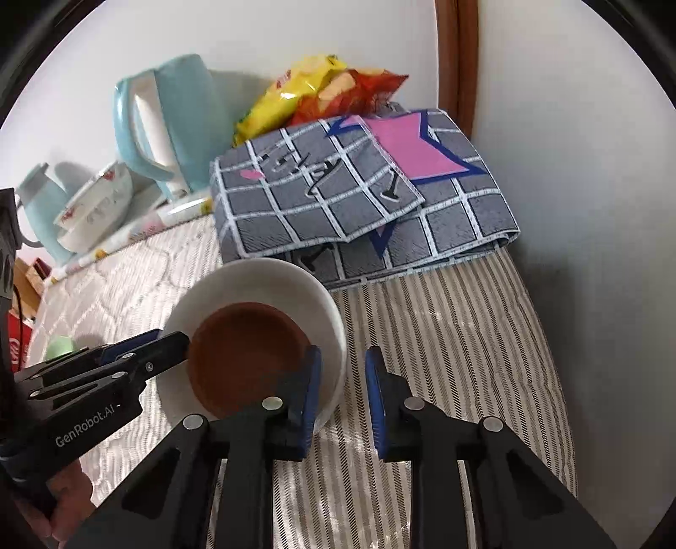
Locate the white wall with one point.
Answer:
[592,254]

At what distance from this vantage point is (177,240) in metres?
0.272

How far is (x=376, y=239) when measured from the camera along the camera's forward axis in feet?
0.688

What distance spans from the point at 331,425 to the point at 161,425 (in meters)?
0.149

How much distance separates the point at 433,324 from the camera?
7.18 inches

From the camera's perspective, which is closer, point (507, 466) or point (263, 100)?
point (507, 466)

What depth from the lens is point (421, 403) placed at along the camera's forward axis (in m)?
0.076

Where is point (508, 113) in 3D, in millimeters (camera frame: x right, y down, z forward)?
(234, -249, 251)

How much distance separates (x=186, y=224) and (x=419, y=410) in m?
0.332

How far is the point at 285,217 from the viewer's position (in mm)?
193

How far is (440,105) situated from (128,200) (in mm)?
590

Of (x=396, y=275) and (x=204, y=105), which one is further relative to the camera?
(x=204, y=105)

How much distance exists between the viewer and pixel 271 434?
0.065 m

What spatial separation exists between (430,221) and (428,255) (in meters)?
0.029

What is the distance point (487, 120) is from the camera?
0.309m

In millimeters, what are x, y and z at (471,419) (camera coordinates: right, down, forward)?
(85, 87, 142)

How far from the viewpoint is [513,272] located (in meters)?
0.196

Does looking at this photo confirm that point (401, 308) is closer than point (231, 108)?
Yes

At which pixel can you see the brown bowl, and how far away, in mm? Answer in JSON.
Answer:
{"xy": [249, 355], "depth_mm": 119}

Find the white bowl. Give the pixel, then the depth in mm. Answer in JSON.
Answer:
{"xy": [262, 279], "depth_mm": 159}
